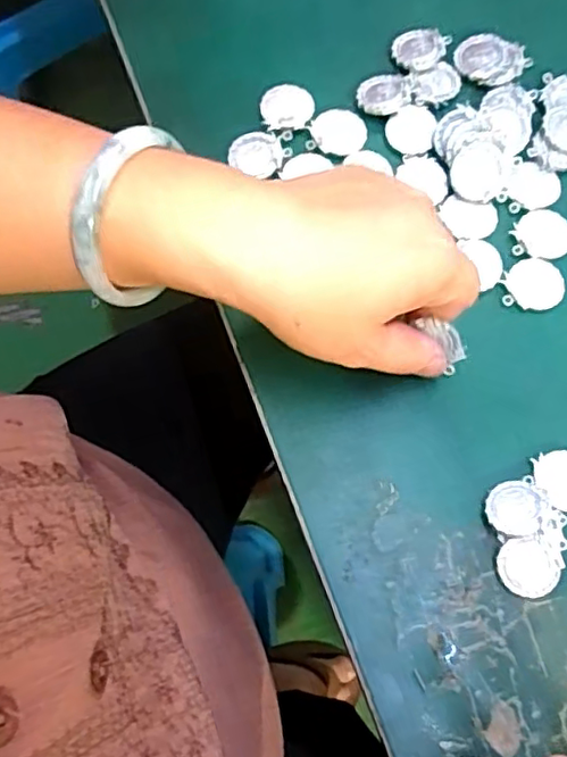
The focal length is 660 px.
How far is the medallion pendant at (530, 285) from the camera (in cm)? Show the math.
Endpoints: (503, 284), (565, 284)
True size ≈ 3.1 cm
Size in pixels = 565 - 503 = 62 px
Distance = focal length · true size / size in pixels = 660 · 3.1 / 62 = 33.0 cm
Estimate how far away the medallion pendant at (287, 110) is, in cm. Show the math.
Endpoints: (259, 107), (315, 107)
True size ≈ 3.0 cm
Size in pixels = 315 - 259 = 56 px
Distance = focal length · true size / size in pixels = 660 · 3.0 / 56 = 35.4 cm
